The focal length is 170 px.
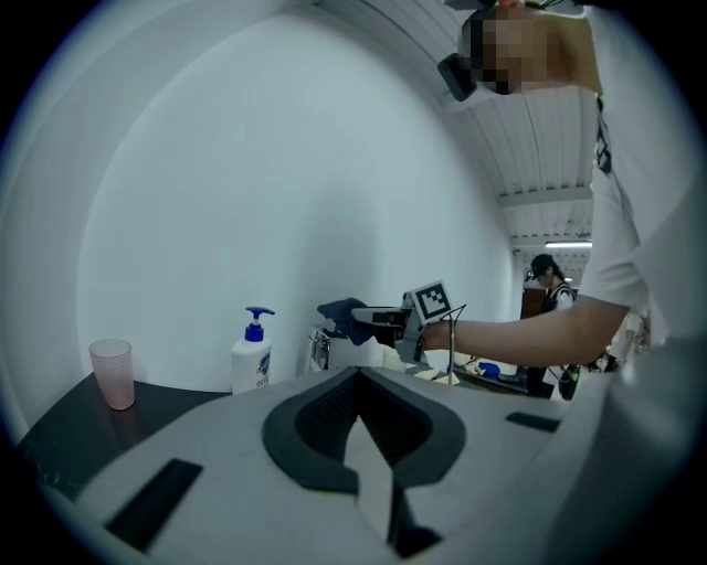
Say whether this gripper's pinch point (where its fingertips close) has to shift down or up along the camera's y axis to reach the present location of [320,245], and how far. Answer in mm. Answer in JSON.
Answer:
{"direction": "up", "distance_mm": 145}

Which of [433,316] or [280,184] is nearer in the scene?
[433,316]

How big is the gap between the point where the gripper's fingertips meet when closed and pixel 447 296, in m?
0.229

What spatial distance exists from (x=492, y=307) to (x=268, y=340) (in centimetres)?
195.2

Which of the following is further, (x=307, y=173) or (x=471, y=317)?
(x=471, y=317)

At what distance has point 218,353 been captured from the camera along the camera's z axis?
277mm

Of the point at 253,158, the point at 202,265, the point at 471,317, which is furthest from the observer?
the point at 471,317

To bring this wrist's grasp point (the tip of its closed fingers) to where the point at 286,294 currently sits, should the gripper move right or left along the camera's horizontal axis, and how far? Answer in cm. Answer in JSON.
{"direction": "left", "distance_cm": 16.3}

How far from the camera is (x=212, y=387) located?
0.869ft

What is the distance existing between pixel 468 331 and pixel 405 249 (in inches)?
14.95

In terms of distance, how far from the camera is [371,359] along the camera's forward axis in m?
0.503

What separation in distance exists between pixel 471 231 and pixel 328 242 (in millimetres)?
1089

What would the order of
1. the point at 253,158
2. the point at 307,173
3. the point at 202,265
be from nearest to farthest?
the point at 202,265 → the point at 253,158 → the point at 307,173

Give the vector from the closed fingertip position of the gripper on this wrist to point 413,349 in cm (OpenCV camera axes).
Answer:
(10.2, 7.2, 18.2)

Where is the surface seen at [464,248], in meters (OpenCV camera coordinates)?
(0.682, -0.211, 0.925)

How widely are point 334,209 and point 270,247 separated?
19.4cm

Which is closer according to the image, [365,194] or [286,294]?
[286,294]

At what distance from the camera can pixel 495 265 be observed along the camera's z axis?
1463 mm

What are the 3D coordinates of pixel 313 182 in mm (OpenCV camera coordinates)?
(-107, -254, 380)

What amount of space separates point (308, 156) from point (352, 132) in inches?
8.21

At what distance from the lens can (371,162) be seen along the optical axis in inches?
19.14

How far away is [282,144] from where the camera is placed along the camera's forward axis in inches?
12.72

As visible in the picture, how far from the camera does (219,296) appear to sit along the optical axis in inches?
11.00

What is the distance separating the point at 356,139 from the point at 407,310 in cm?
55.0

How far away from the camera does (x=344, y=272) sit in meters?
0.444

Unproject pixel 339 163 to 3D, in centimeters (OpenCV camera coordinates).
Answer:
(-4.5, -34.2, 41.9)

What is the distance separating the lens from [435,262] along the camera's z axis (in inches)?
28.04
